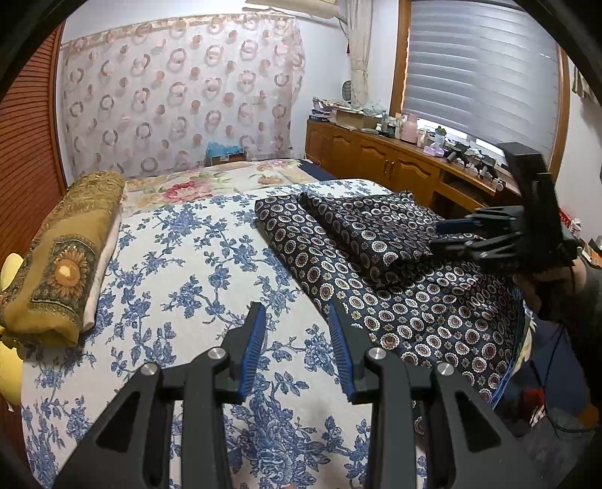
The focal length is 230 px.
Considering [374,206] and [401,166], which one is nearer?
[374,206]

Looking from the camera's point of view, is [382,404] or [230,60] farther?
[230,60]

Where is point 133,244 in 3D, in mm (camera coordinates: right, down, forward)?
(-232, -8, 264)

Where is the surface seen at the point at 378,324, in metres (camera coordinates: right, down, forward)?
(0.068, 0.064, 0.183)

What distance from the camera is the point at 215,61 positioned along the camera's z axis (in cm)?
135.8

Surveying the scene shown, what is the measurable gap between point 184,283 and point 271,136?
2111 millimetres

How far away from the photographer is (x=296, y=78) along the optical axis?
5.756 ft

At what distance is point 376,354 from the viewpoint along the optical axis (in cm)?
7.5

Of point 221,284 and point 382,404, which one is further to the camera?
point 221,284

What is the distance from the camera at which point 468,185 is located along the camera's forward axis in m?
1.083

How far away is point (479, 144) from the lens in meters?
1.160

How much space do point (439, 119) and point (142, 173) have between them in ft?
8.196

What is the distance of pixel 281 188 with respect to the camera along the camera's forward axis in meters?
0.435

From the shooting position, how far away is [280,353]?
0.574ft

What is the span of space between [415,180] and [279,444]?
1.517 meters

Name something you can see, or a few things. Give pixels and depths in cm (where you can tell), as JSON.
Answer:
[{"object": "gold patterned bolster", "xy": [64, 260]}, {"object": "bed", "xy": [181, 271], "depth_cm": 23.6}, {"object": "dark patterned cloth", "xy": [380, 263], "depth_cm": 21.8}]

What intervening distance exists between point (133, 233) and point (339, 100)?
2497 mm

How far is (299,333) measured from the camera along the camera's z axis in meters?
0.193
